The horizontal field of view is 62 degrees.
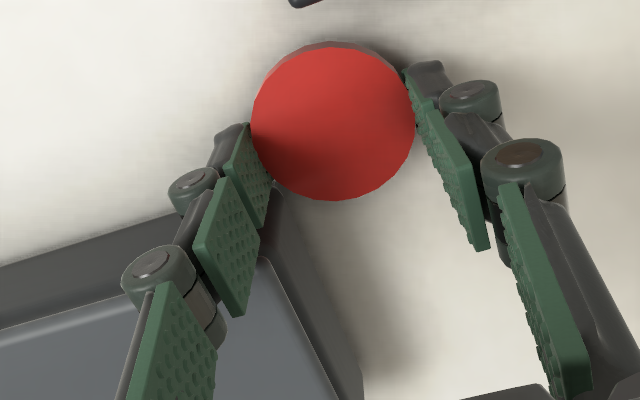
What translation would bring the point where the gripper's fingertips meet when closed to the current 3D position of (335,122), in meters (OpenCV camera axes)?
(0.000, -0.011, 0.009)

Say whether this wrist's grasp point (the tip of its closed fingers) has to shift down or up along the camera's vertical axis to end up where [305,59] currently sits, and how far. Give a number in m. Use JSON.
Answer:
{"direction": "up", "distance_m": 0.029}

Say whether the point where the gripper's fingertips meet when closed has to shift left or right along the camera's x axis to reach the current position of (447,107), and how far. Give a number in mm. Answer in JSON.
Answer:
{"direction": "right", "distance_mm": 29}

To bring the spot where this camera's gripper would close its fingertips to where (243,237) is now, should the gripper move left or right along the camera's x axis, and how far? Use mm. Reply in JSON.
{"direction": "left", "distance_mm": 27}

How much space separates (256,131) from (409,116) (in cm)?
5.2

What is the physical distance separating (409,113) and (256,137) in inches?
2.06

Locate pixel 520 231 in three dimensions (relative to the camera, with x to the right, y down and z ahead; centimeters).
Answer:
(3.4, 0.5, 9.0)

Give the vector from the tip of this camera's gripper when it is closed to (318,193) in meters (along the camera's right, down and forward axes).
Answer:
(-0.006, 0.013, 0.023)

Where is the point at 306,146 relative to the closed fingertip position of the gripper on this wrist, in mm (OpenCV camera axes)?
(-10, -3, 14)

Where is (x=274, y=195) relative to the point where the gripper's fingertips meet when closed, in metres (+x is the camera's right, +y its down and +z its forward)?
(-0.022, 0.014, 0.032)

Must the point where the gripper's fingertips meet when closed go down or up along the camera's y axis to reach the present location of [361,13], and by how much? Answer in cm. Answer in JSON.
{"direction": "up", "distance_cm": 4.8}

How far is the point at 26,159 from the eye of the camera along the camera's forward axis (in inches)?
8.18

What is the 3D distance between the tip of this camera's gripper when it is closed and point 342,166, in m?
0.018

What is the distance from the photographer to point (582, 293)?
8.0cm

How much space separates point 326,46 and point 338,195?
0.176 feet

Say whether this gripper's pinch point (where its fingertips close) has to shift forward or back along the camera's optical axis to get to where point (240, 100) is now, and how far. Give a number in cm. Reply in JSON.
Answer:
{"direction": "forward", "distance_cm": 2.6}

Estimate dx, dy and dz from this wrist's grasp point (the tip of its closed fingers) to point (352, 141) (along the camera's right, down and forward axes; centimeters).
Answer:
(0.6, -0.5, 1.3)

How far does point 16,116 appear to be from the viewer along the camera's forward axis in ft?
0.652

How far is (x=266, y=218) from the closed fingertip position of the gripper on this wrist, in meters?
0.036

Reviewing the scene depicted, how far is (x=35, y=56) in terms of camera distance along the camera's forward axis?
0.187 meters
